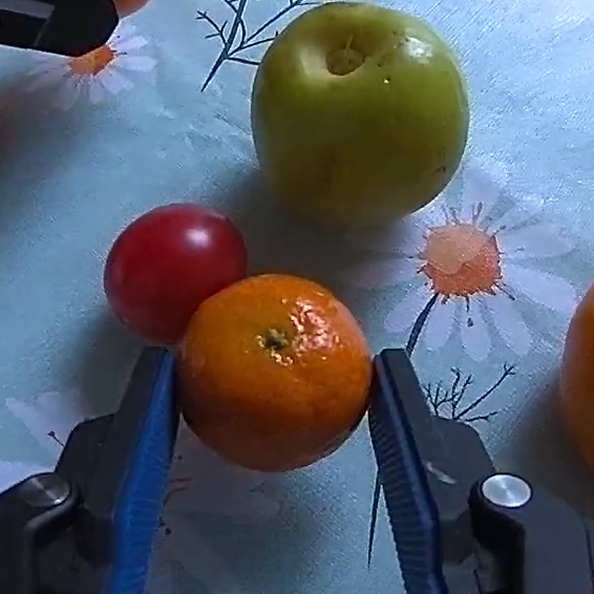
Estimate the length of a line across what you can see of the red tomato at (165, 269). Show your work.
Physical size ≈ 3.2 cm
Edges: (117, 317), (223, 215)
Size in pixels = sqrt((223 - 117)^2 + (317 - 215)^2) = 147 px
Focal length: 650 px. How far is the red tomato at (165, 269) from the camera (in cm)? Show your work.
Distance from the camera = focal length * physical size / size in pixels = 650 * 3.2 / 147 = 14.1 cm
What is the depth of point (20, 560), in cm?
6.1
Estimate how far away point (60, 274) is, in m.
0.16
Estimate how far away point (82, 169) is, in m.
0.18
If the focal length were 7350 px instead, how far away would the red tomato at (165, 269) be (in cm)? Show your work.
Distance from the camera = focal length * physical size / size in pixels = 7350 * 3.2 / 147 = 160.0 cm
